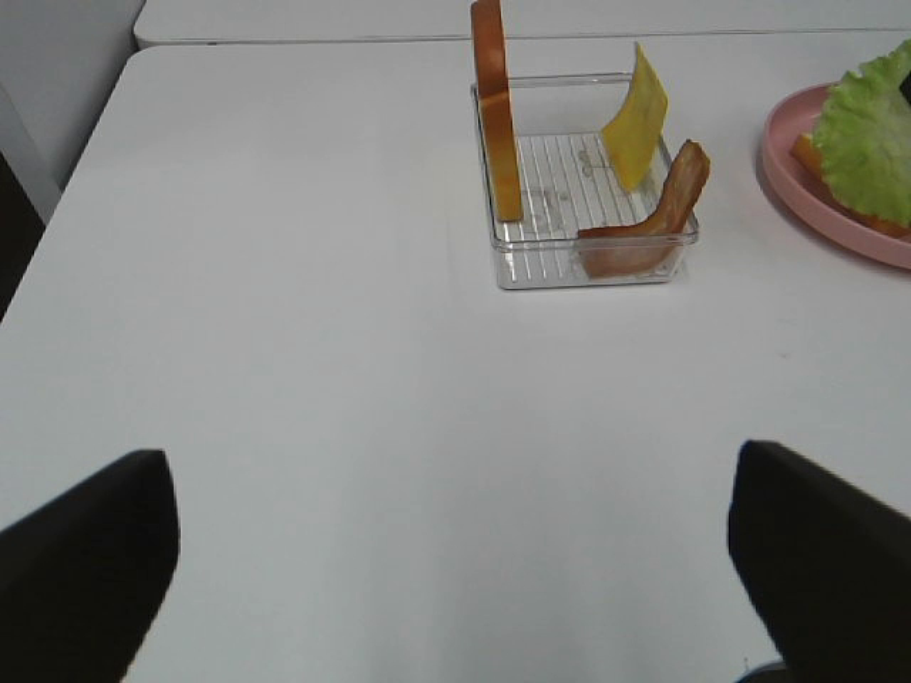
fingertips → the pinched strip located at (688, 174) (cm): 39.2
